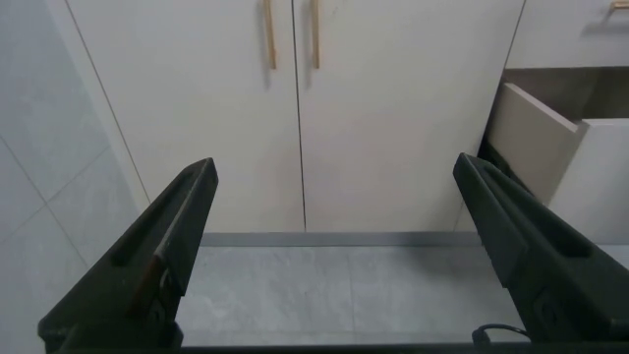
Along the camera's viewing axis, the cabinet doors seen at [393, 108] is 68 cm out.
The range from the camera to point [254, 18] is 57 cm.
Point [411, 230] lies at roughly 89 cm from the camera.
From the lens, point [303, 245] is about 98 cm away.
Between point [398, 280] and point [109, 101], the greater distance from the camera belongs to point [398, 280].
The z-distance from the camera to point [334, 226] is 89 cm.
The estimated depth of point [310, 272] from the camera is 92 cm.
